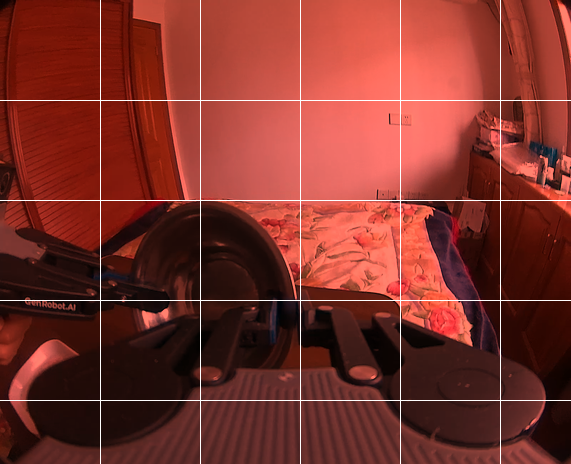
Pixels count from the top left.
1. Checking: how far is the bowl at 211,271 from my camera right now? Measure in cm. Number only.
18.4
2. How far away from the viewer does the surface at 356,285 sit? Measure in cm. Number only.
80.5
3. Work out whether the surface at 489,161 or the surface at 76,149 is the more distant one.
surface at 489,161
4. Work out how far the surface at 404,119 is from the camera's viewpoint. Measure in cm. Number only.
166.0
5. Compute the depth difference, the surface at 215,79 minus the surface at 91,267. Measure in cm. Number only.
169.8
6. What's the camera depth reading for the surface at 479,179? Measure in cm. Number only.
147.1
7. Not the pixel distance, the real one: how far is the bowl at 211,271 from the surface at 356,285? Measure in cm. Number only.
69.0
